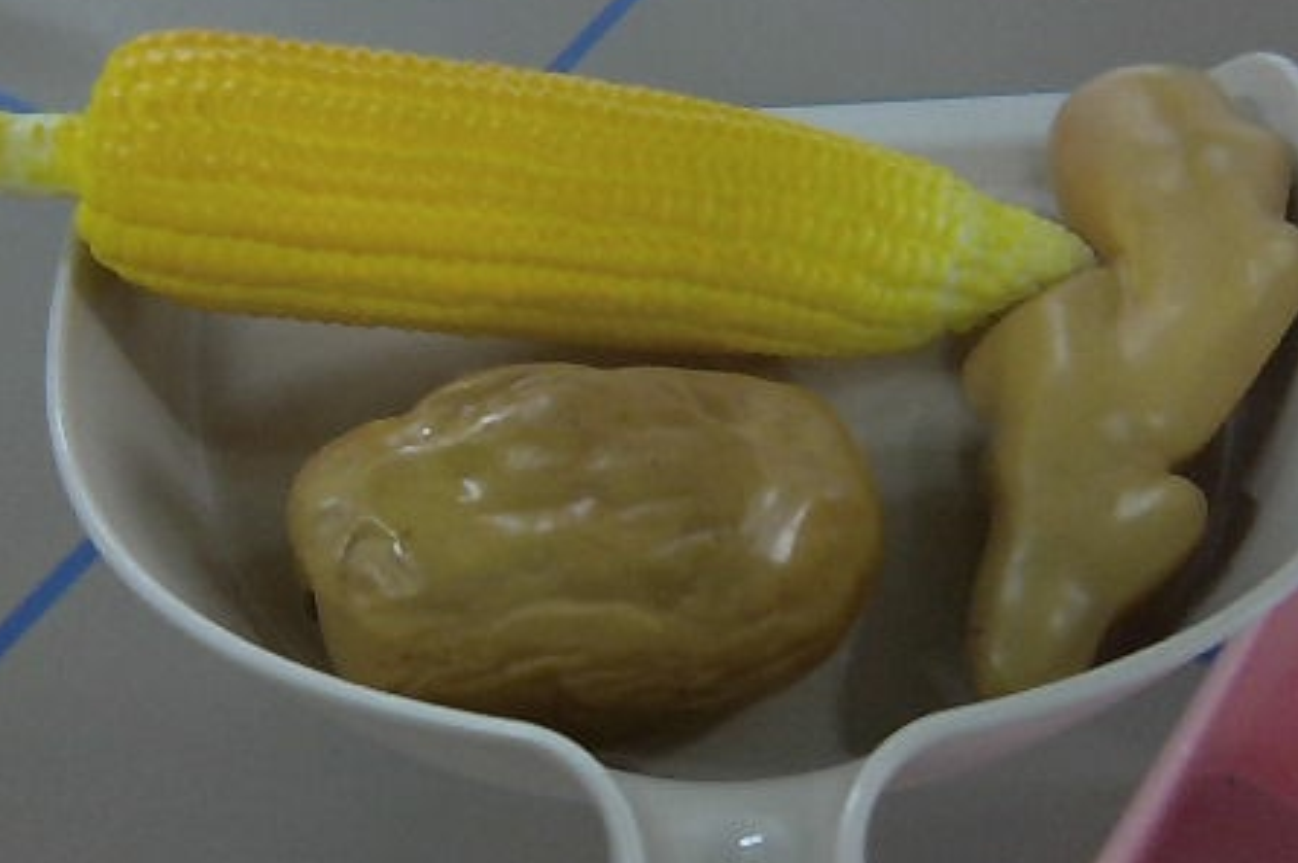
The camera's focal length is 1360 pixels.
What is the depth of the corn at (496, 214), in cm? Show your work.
Real size ≈ 4.3 cm
Edges: (484, 334), (511, 67)
Size in pixels = sqrt((511 - 484)^2 + (334 - 67)^2) = 268 px
Depth = focal length * real size / size in pixels = 1360 * 4.3 / 268 = 21.8 cm
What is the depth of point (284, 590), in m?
0.229
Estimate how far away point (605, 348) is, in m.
0.241
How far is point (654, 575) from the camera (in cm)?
20.4
